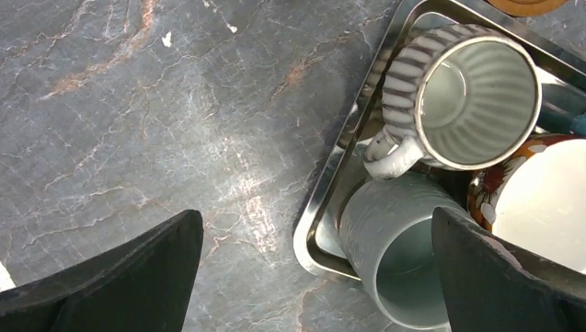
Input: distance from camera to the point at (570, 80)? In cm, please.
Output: I'd estimate 32.2 centimeters.
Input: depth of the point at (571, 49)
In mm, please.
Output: The camera is 321 millimeters from the point at (571, 49).
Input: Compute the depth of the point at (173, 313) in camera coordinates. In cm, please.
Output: 12.1 centimeters or so.
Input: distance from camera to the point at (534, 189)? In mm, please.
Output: It's 265 millimeters away.
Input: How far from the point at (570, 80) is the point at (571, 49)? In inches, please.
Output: Roughly 1.0 inches.
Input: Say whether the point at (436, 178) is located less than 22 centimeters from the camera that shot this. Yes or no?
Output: no
